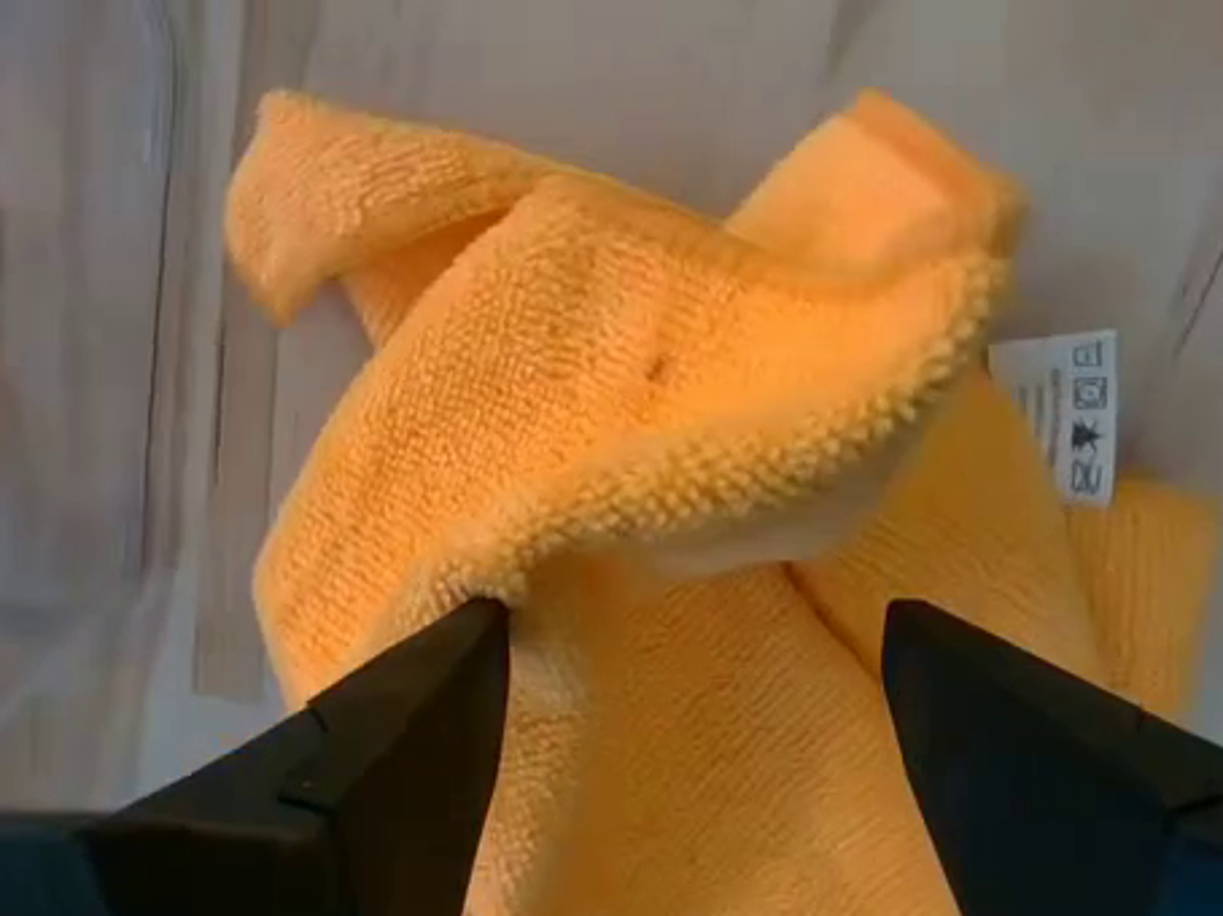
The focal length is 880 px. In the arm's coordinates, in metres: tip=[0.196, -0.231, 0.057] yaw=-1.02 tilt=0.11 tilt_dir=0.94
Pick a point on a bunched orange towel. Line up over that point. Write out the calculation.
Bunched orange towel: at (650, 405)
Spot straight below the gripper: (694, 501)
Error right in the image ≈ -0.009 m
Error up in the image ≈ 0.028 m
Image right, in the arm's axes = (cos(yaw), sin(yaw)) = (cos(-1.02), sin(-1.02)) = (0.523, -0.852)
Image up, in the arm's axes = (-sin(yaw), cos(yaw)) = (0.852, 0.523)
Move = error right × image right + error up × image up = -0.009 × (0.523, -0.852) + 0.028 × (0.852, 0.523) = (0.019, 0.022) m
Target = tip + move = (0.196, -0.231) + (0.019, 0.022) = (0.215, -0.209) m
Length of the move = √(0.019² + 0.022²) = 0.029 m
Lined up before moving (within 0.02 m)? 0.029 ≥ 0.02, so no
